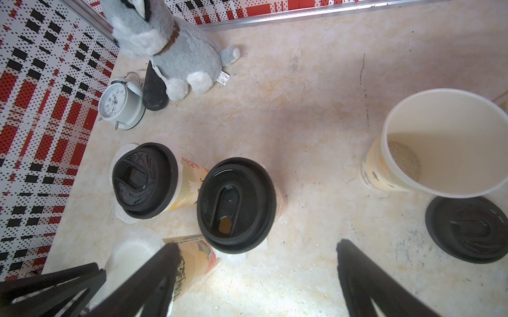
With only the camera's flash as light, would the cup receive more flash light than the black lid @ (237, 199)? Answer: no
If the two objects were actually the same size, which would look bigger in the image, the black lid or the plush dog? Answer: the black lid
